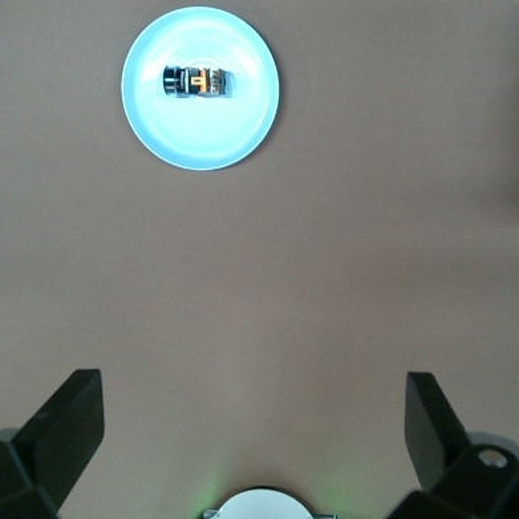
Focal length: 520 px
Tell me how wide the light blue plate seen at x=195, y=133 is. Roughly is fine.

My estimate is 182 millimeters.

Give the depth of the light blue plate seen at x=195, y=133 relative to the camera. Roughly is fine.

Approximately 615 millimeters.

